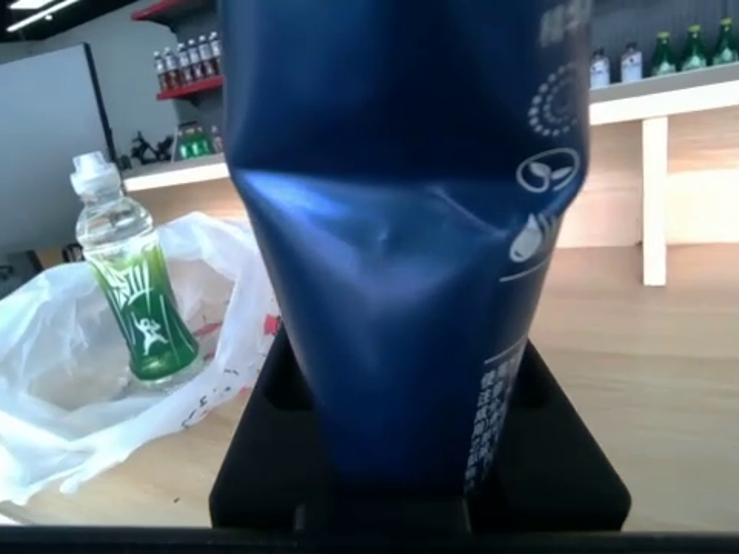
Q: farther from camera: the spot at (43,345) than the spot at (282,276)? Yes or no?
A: yes
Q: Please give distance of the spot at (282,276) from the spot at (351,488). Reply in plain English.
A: Roughly 1.3 inches.
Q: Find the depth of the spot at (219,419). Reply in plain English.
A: It's roughly 17.7 inches from the lens.
